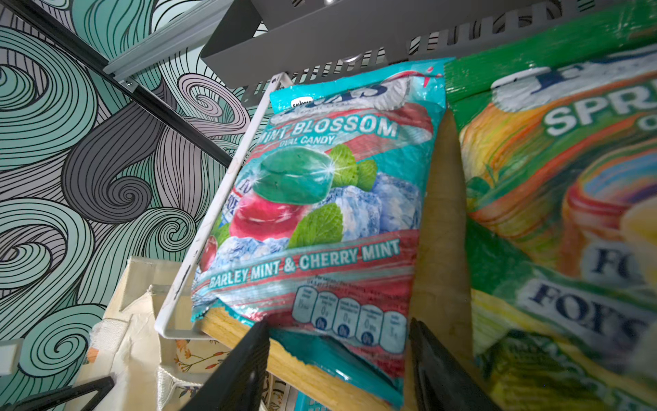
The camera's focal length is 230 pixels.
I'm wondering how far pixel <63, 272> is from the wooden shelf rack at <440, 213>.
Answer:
0.765 m
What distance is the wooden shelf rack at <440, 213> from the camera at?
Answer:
0.116 m
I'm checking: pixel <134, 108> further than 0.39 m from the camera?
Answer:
yes
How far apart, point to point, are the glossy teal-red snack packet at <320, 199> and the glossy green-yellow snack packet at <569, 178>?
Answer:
0.088 m
